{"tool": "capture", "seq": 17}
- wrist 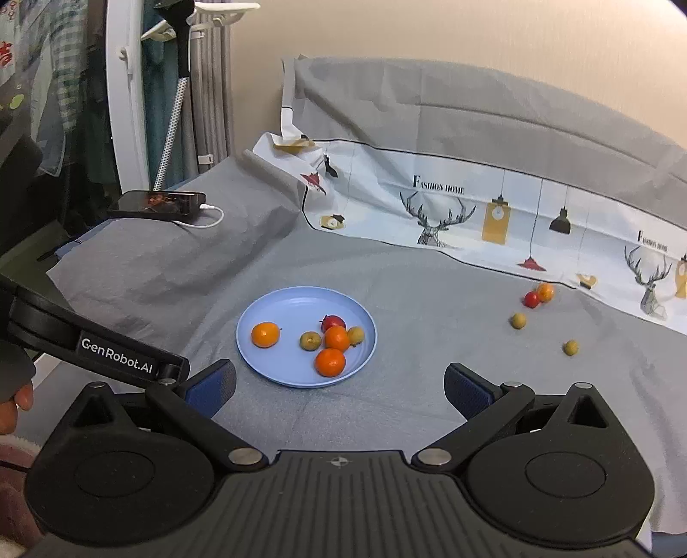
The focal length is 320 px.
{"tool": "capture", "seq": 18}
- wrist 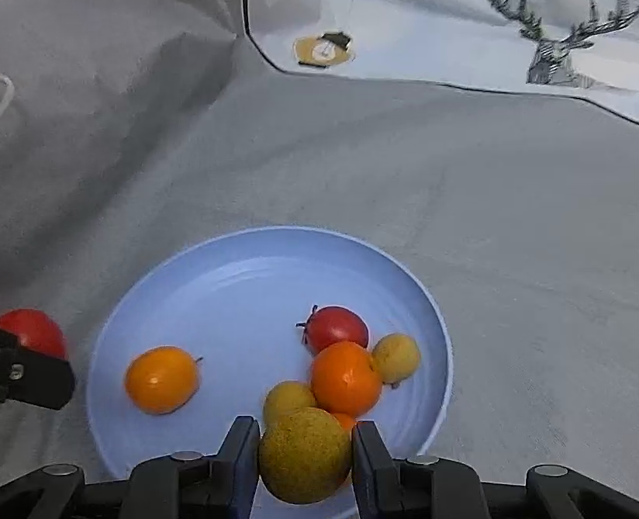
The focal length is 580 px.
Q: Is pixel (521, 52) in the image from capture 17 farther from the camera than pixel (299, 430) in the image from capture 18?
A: yes
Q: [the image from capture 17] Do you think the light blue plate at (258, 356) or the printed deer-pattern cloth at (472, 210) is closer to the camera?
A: the light blue plate
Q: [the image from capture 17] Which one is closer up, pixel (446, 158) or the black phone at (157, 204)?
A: the black phone at (157, 204)
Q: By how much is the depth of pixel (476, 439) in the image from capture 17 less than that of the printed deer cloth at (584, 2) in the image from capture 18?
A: 434 millimeters
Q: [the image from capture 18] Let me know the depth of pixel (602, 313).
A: 316 millimeters
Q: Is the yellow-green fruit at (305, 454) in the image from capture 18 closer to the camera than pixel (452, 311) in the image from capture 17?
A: yes
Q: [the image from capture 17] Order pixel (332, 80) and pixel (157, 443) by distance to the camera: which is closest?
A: pixel (157, 443)
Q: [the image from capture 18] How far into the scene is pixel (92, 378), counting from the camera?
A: 292 millimeters
